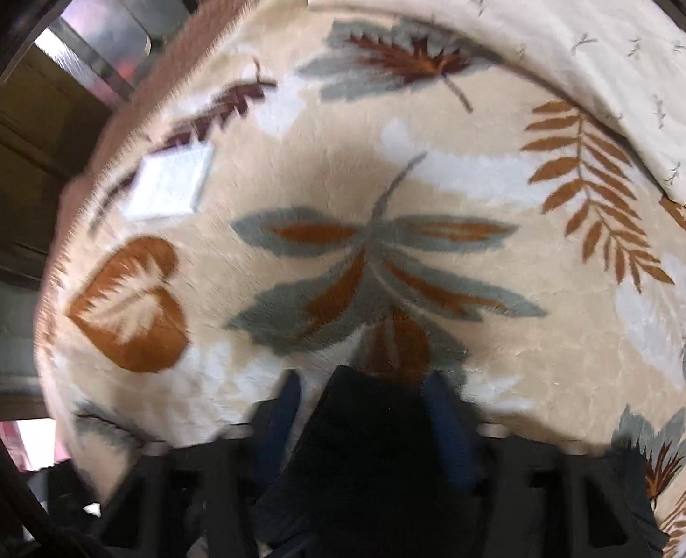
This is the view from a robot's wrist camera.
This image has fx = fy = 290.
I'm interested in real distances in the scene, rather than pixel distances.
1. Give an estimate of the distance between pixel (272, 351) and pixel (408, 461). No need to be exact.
About 88 mm
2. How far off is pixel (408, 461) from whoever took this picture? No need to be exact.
About 114 mm
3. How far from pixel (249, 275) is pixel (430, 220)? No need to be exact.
About 103 mm
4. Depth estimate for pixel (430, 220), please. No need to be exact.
About 146 mm
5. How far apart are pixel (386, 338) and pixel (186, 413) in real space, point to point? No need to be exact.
About 127 mm
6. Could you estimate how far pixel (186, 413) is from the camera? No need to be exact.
About 140 mm
